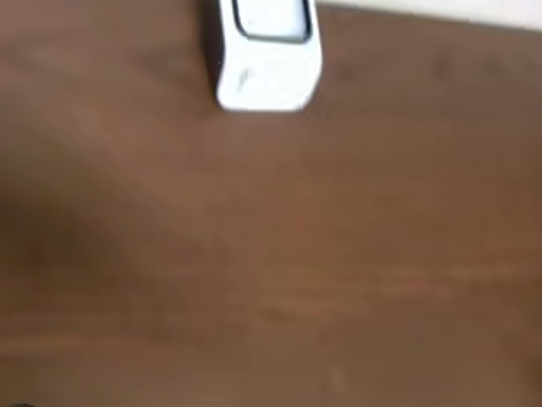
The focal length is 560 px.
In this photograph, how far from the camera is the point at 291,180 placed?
0.49 m

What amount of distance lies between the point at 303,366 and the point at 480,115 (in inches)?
14.84

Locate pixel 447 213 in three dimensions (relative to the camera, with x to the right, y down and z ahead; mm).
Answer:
(171, 10, 533)

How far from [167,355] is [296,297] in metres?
0.11

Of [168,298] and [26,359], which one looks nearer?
[26,359]

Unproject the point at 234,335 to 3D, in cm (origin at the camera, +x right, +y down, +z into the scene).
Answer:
(-2.6, 9.5, 40.3)

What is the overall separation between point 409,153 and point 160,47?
256 millimetres

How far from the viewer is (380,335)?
0.44 m

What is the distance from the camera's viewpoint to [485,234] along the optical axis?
0.54 meters

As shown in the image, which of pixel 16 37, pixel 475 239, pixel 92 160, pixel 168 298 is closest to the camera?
pixel 168 298

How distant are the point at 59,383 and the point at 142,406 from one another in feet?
0.17

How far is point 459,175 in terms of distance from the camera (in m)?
0.57

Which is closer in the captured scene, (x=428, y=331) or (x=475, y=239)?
(x=428, y=331)

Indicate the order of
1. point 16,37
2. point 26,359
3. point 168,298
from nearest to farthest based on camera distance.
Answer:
point 26,359 → point 168,298 → point 16,37

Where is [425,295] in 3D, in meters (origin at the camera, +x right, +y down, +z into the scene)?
(0.134, 0.080, 0.477)

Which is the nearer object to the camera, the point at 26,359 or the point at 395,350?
the point at 26,359

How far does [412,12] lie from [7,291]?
54.2cm

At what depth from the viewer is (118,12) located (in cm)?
52.1

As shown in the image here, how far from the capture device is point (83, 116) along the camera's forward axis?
454 mm

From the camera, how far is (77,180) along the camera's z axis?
425mm

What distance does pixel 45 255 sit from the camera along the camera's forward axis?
38.9cm

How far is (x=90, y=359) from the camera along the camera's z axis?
36.4 cm

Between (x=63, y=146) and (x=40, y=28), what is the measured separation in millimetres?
117
